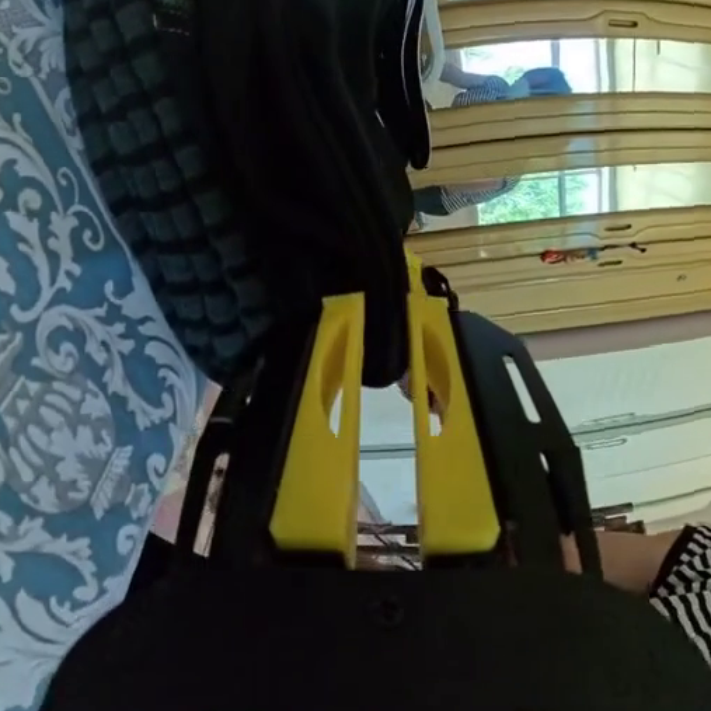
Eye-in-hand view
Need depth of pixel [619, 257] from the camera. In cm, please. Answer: 133.0 cm
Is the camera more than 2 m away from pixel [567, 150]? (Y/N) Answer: N
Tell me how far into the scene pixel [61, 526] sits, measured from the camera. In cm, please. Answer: 18.3 cm
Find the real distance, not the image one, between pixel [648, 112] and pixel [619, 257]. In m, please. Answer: 0.582 m
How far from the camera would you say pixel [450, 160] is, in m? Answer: 1.254 m
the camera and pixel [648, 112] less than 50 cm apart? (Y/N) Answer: N
